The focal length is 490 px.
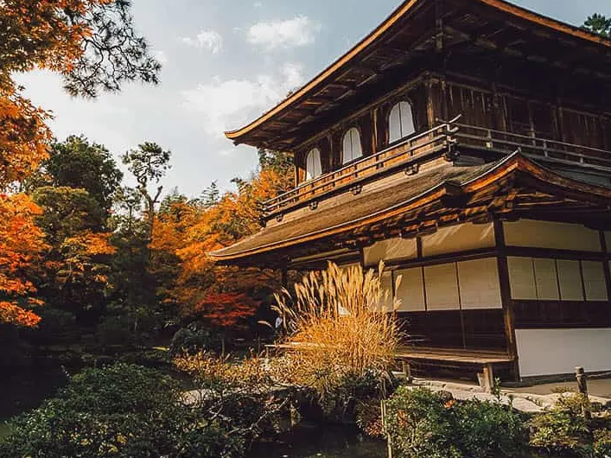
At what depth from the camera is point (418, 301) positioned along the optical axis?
27.5ft

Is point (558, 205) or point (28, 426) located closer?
point (28, 426)

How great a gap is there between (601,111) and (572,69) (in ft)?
5.45

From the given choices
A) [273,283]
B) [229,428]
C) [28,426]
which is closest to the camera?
[28,426]

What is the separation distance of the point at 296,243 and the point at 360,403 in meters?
3.31

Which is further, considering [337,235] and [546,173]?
[337,235]

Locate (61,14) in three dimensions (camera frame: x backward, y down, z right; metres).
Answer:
(-3.87, -1.82, -2.07)

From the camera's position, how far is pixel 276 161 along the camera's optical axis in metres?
23.1

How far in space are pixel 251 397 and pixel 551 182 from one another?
4.10m

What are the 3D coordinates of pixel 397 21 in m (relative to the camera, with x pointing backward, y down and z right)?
(-7.67, -3.27, 1.41)

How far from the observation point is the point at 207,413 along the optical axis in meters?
4.53

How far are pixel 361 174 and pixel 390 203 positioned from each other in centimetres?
273

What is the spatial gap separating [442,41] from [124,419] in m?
7.49

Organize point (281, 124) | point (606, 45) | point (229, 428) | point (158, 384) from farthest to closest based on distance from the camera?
point (281, 124) > point (606, 45) > point (229, 428) > point (158, 384)

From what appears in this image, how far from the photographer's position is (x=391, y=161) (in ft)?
29.5

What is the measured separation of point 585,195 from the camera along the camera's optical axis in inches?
241

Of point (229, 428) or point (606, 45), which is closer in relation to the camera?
point (229, 428)

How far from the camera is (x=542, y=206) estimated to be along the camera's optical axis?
657 cm

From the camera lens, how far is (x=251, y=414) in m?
5.50

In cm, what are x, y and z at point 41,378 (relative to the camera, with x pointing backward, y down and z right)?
(-1347, 418, -744)

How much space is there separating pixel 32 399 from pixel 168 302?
561 centimetres

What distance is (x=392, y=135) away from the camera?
373 inches

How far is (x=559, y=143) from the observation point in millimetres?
8667
